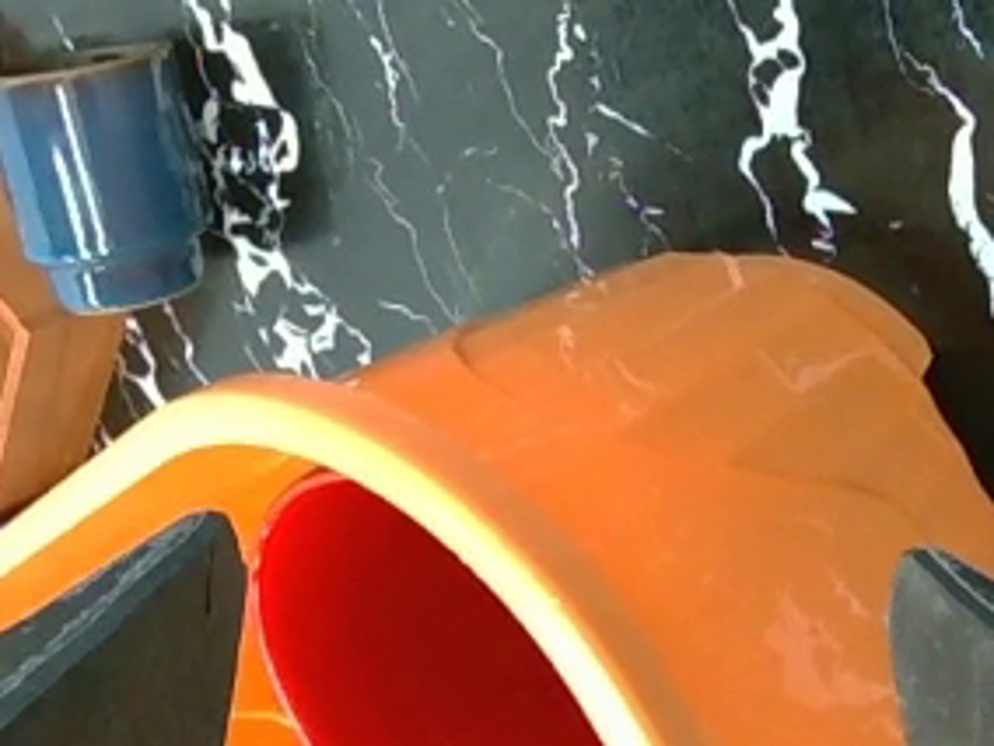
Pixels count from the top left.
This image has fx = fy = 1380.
### Would cropping away the left half of the photo leave the blue cup in it?
No.

### If you stood in front of the camera, facing it, which way, right or left, would you turn your head to look straight at the blue cup?
Right.

